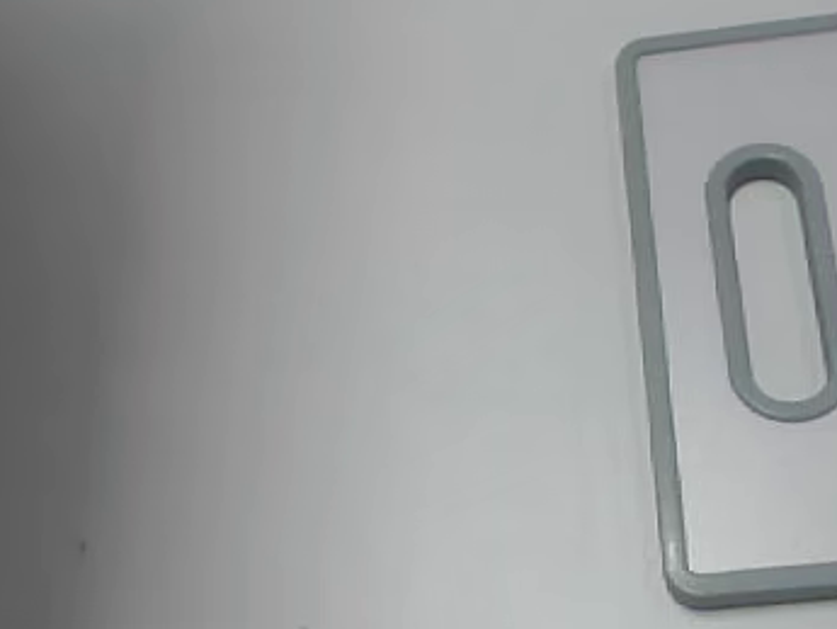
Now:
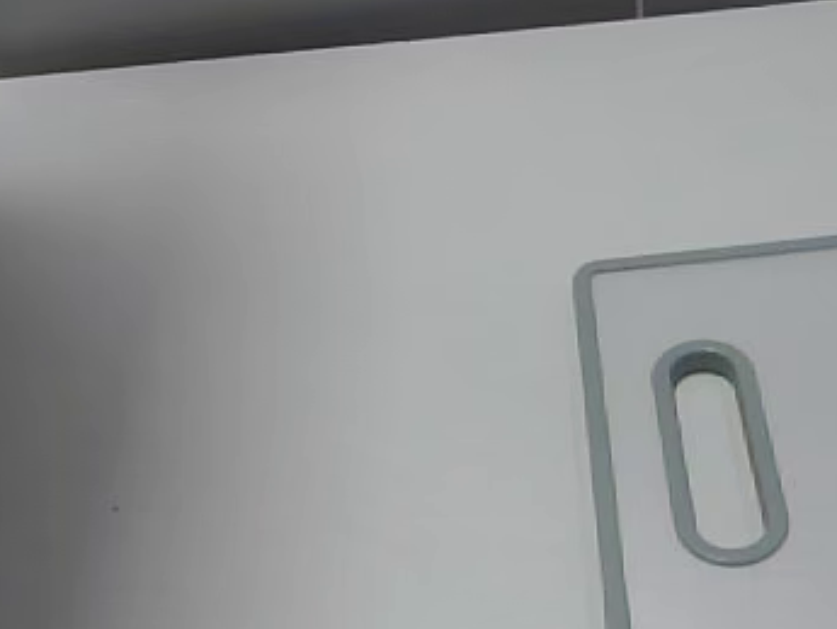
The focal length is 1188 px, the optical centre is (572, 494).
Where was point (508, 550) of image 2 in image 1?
[548, 398]
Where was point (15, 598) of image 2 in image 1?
[35, 447]
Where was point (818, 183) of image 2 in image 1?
out of view
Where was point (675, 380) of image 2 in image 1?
[731, 190]
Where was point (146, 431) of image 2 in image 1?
[153, 251]
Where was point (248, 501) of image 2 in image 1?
[269, 337]
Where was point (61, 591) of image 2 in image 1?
[81, 440]
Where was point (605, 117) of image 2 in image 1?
out of view
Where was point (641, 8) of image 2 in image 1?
out of view
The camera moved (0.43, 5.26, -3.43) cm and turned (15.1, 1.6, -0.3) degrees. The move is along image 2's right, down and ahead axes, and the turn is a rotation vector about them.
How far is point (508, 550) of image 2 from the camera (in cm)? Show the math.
Same point in image 1: (548, 398)
Lens distortion: small
With the camera's turn undone = (548, 398) rotated by (-15.1, -1.6, 0.3) degrees = (514, 714)
Shift in y = 714 - 550 = 164 px
Pixels from centre = 714 - 494 = 220 px
Depth = (focal length × move down - pixels from centre × move ahead) / shift = (1188 × 5.26 - 220 × (-3.43)) / 164 = (6248.88 - (-754.6)) / 164 = 7003.48 / 164 = 42.7 cm
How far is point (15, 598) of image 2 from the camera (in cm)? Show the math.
Same point in image 1: (35, 447)
Lens distortion: small
With the camera's turn undone = (35, 447) rotated by (-15.1, -1.6, 0.3) degrees = (-20, 763)
Shift in y = 763 - 598 = 165 px
Pixels from centre = 763 - 494 = 269 px
Depth = (focal length × move down - pixels from centre × move ahead) / shift = (1188 × 5.26 - 269 × (-3.43)) / 165 = (6248.88 - (-922.67)) / 165 = 7171.55 / 165 = 43.5 cm
